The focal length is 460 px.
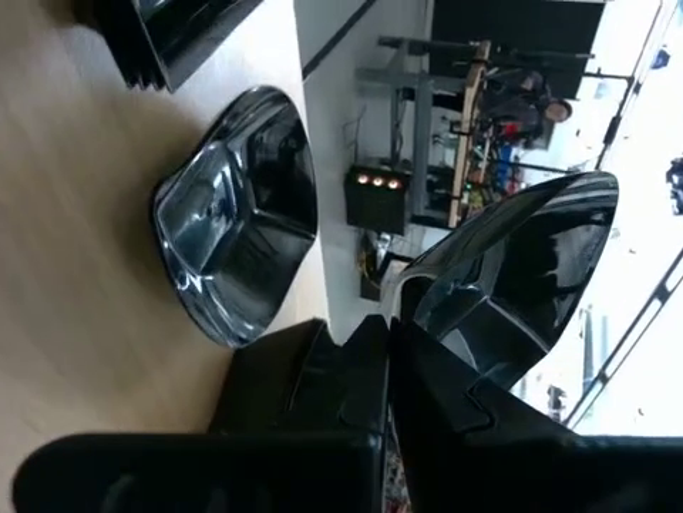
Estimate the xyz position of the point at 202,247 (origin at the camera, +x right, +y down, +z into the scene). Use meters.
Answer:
(-0.045, -0.003, 0.149)

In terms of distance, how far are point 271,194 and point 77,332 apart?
8.4 centimetres

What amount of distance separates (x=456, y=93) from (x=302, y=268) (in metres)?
3.158

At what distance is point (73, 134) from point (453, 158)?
12.004 ft

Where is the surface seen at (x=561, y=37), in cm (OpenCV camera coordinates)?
(190.9, -189.7, 394.9)

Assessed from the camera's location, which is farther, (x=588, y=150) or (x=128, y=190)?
(x=588, y=150)

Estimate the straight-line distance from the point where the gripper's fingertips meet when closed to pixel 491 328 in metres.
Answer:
0.052

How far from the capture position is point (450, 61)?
335.0 centimetres

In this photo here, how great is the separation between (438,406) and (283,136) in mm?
129

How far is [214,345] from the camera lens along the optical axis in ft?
0.663

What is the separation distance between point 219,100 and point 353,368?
0.126 meters

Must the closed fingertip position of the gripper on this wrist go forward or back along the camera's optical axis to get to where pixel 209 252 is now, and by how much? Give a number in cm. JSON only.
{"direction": "forward", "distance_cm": 4.7}

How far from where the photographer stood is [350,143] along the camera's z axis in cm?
345.2

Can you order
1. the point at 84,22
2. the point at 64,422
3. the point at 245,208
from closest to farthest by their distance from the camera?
1. the point at 84,22
2. the point at 64,422
3. the point at 245,208

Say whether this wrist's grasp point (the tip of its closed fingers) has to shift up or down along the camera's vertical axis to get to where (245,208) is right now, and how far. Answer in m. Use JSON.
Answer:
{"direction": "up", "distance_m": 0.038}

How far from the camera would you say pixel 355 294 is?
14.700 feet

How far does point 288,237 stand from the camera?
0.200 metres

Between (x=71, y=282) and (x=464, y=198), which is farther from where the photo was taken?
(x=464, y=198)

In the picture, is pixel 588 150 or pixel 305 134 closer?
pixel 305 134

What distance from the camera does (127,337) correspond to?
150 millimetres

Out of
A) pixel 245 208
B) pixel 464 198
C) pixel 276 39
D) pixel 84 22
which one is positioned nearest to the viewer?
pixel 84 22

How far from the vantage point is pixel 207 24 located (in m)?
0.123

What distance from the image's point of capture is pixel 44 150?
0.358ft

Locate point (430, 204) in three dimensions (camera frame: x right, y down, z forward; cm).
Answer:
(72.8, -42.5, 377.0)

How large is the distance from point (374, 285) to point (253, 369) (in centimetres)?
438.6

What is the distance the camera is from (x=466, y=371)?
7.6 centimetres

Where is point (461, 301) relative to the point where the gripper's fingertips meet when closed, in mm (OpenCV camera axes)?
(25, -6, 31)
